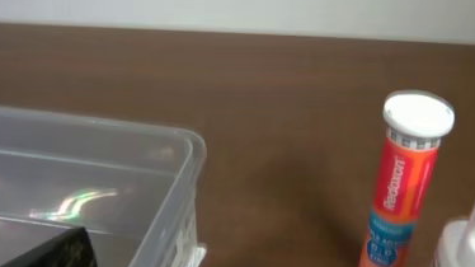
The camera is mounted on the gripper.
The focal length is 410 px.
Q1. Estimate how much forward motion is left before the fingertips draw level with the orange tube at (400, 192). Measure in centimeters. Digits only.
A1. 10.4

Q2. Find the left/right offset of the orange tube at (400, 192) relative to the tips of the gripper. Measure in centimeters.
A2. 5.6 right

